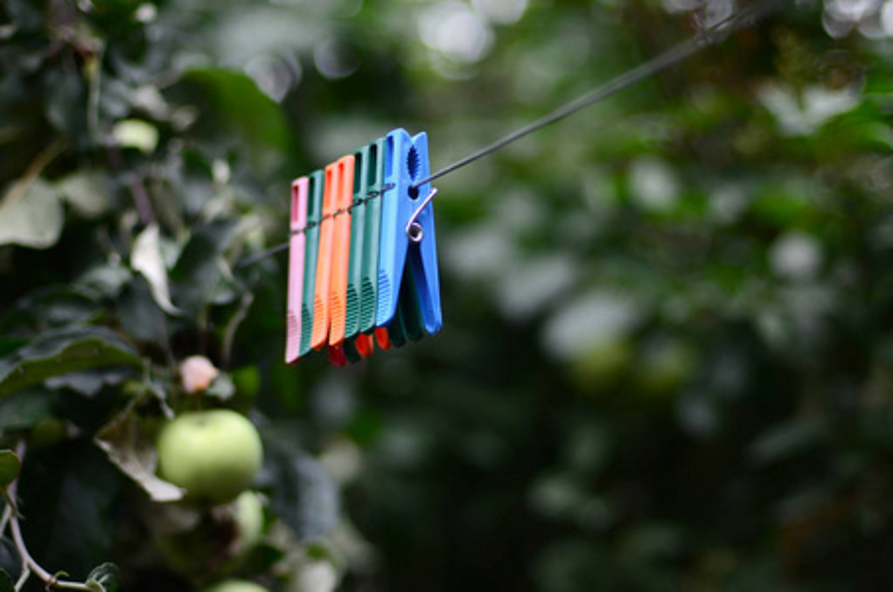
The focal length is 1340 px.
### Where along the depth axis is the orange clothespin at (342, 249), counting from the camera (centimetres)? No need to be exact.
51 centimetres

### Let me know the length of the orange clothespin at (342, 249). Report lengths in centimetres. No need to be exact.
7 centimetres

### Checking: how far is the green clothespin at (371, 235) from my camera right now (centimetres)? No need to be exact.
50 centimetres

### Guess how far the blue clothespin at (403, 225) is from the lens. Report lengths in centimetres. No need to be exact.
49 centimetres

